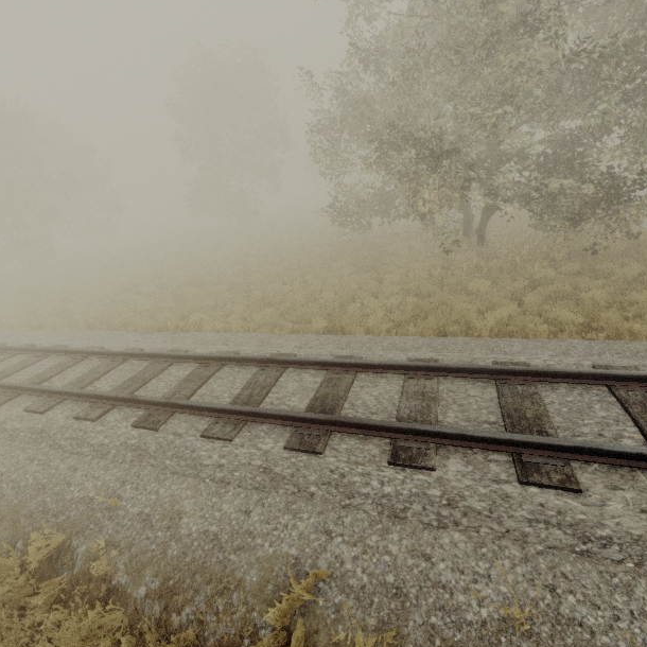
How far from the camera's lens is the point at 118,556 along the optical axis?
3.84m

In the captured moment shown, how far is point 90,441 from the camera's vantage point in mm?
5460

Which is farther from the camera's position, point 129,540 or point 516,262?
point 516,262

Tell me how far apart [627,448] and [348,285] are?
905 cm

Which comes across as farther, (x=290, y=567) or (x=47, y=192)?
(x=47, y=192)

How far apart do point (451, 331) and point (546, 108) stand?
689cm

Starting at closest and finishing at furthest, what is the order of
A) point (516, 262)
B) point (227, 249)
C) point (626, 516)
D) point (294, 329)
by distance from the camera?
point (626, 516), point (294, 329), point (516, 262), point (227, 249)

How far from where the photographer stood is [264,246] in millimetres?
23099

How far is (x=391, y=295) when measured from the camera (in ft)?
35.4

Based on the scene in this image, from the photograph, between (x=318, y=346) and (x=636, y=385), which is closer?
(x=636, y=385)

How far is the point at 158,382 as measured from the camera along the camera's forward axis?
22.4 feet

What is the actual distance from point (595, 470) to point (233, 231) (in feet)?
106

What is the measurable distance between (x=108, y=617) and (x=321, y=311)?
25.2 ft

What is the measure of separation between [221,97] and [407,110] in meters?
24.6

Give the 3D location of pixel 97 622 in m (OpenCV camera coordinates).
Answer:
(-2.18, 2.87, 3.27)

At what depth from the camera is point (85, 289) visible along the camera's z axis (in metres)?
18.2

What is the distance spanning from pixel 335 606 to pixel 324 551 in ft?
1.55

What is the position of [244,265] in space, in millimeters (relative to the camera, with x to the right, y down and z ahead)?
(-4359, -3190, 18559)

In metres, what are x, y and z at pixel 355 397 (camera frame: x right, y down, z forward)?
(0.52, 1.18, 5.48)

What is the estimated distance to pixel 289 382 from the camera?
6159mm

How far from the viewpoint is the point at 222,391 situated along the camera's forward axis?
20.3 feet

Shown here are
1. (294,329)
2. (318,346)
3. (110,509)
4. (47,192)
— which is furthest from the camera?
(47,192)
